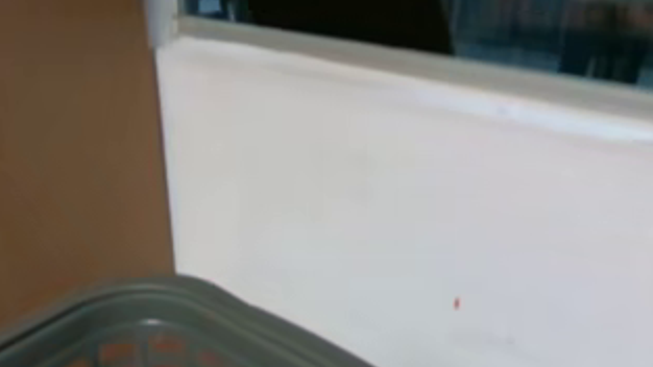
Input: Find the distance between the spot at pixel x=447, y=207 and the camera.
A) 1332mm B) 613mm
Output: B
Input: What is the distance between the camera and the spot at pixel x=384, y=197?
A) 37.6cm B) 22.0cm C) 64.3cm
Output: C
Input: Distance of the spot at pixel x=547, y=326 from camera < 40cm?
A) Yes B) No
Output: B
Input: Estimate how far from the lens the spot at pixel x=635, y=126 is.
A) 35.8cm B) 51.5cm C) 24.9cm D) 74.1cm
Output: B
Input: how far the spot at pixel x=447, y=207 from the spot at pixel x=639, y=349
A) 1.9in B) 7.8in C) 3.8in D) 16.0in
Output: B
